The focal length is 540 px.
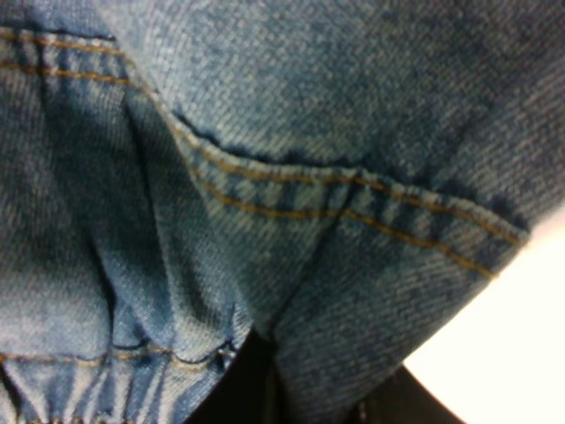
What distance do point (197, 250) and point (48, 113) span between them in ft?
0.135

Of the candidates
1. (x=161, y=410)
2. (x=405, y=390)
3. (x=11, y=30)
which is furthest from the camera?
(x=161, y=410)

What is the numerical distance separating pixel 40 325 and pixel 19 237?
0.84 inches

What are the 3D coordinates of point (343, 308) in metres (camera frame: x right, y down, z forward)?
(0.010, 0.016, 0.089)

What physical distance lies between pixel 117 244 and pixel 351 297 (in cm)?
5.6

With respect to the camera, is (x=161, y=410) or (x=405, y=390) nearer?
(x=405, y=390)

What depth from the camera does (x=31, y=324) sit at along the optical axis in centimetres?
12.2

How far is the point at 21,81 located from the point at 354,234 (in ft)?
0.238

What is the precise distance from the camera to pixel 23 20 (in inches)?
4.15

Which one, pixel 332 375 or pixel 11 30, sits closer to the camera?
pixel 332 375

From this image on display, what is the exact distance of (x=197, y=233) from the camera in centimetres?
11.6

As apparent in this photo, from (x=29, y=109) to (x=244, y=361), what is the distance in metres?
0.067

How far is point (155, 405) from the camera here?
13.1 centimetres

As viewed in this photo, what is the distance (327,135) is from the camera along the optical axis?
0.299 feet

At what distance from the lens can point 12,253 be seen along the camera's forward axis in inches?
4.54

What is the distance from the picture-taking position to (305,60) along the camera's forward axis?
89 mm

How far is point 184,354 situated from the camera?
12.6cm

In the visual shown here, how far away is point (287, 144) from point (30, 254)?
6.4 centimetres

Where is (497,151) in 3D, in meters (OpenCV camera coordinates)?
(0.036, -0.010, 0.090)

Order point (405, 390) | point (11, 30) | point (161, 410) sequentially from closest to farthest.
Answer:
1. point (405, 390)
2. point (11, 30)
3. point (161, 410)

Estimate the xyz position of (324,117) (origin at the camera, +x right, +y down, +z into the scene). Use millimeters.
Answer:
(7, -16, 90)

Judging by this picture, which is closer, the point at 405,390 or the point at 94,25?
the point at 405,390

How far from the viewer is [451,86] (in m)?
0.090
